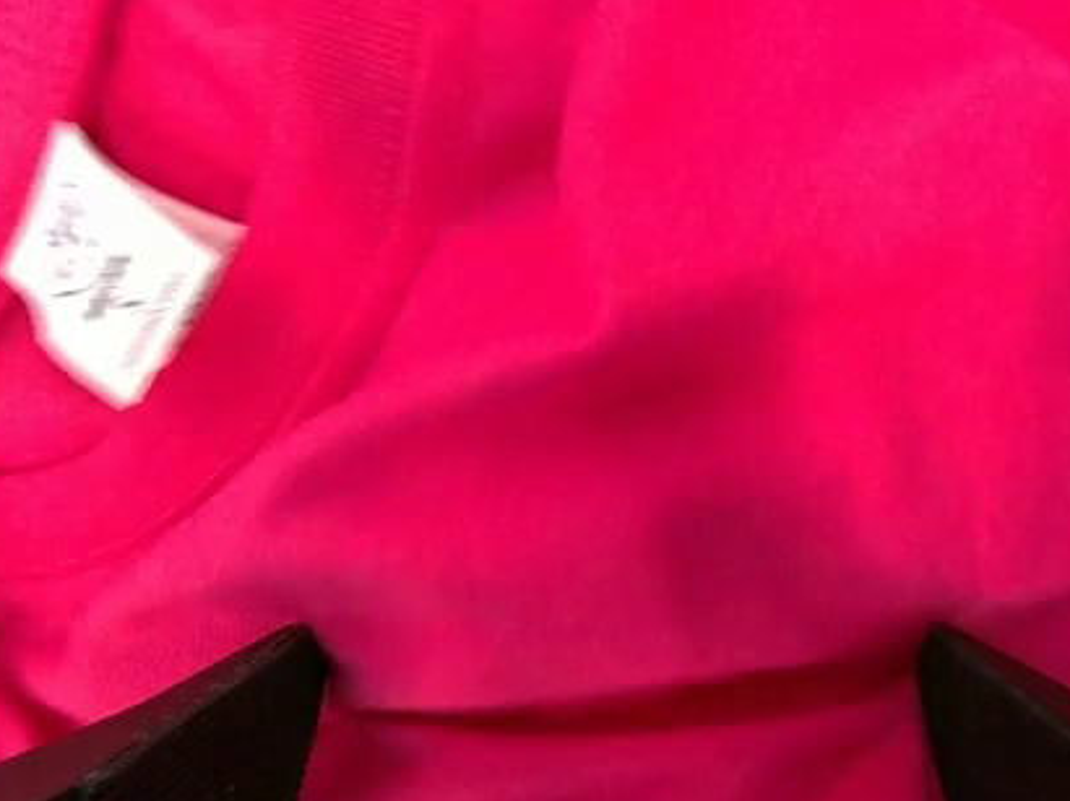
**Question:** Suppose the image were accidentally flipped top-to-bottom. On which side of centre would the t-shirt near (743, 289) then be, right or left?
**Answer:** right

**Question:** If the t-shirt near (743, 289) gets towed away from the middle of the image, which side goes last, left or right?
**Answer:** left

